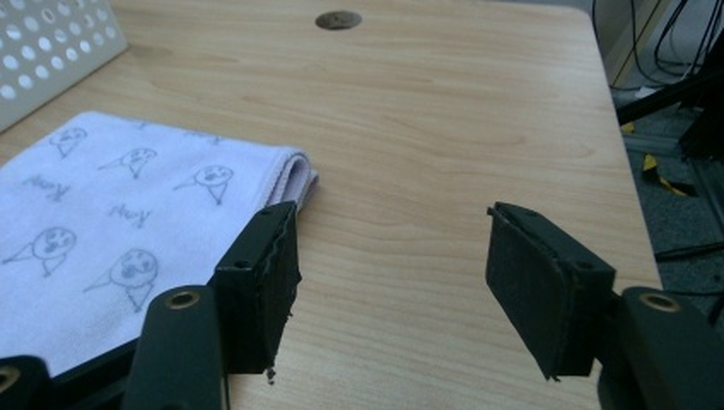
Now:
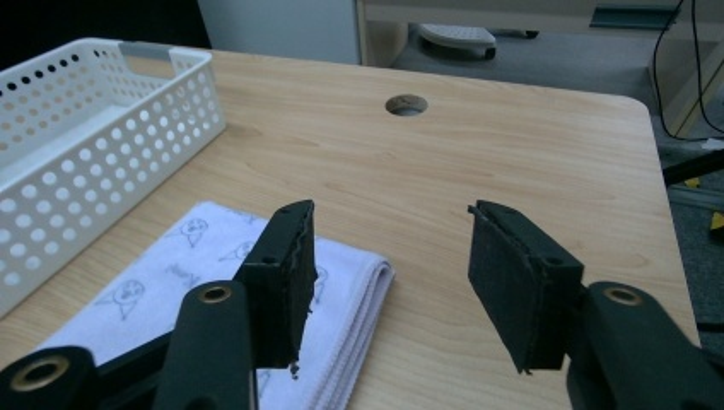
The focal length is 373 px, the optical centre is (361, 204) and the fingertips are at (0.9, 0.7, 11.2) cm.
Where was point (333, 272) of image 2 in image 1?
[239, 171]
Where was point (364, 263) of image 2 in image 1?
[275, 157]
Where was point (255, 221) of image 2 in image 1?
[147, 126]
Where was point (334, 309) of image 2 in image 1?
[239, 206]
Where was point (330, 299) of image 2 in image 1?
[234, 199]
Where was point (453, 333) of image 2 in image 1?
[385, 234]
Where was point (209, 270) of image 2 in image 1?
[83, 179]
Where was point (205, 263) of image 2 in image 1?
[79, 173]
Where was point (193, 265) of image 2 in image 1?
[63, 175]
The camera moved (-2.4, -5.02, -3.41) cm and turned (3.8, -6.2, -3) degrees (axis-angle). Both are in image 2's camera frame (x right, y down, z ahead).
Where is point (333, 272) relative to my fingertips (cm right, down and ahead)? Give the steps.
Match in image 1: (239, 171)
Lens distortion: small
With the camera's turn undone = (239, 171) rotated by (-3.8, 6.2, 3) degrees = (284, 191)
Parallax in y = 191 − 272 = -81 px
Pixels from centre = 191 − 204 = -13 px
Depth = (focal length × move down − pixels from centre × move ahead) ÷ parallax = (373 × (-5.02) − (-13) × (-3.41)) ÷ (-81) = (-1872.46 − 44.33) ÷ (-81) = -1916.79 ÷ (-81) = 23.7 cm
Right of the camera = (x − centre x) × depth ÷ focal length = (333 − 361) × 23.7 ÷ 373 = -1.8 cm
Down from the camera = (y − centre y) × depth ÷ focal length = (272 − 204) × 23.7 ÷ 373 = 4.3 cm
Offset = (right, down, depth) − fingertips = (-1.8, 4.3, 23.7) − (0.9, 0.7, 11.2) = (-2.7, 3.6, 12.5) cm
Would closing now pinch that exact spot? no
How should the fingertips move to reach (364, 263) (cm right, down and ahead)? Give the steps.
Match in image 1: (275, 157)
Lens distortion: small
With the camera's turn undone = (275, 157) rotated by (-3.8, 6.2, 3) degrees = (319, 179)
Parallax in y = 179 − 263 = -84 px
Pixels from centre = 179 − 204 = -25 px
Depth = (focal length × move down − pixels from centre × move ahead) ÷ parallax = (373 × (-5.02) − (-25) × (-3.41)) ÷ (-84) = (-1872.46 − 85.25) ÷ (-84) = -1957.71 ÷ (-84) = 23.3 cm
Right of the camera = (x − centre x) × depth ÷ focal length = (364 − 361) × 23.3 ÷ 373 = 0.2 cm
Down from the camera = (y − centre y) × depth ÷ focal length = (263 − 204) × 23.3 ÷ 373 = 3.7 cm
Offset = (right, down, depth) − fingertips = (0.2, 3.7, 23.3) − (0.9, 0.7, 11.2) = (-0.7, 3.0, 12.1) cm
Would closing now pinch that exact spot? no
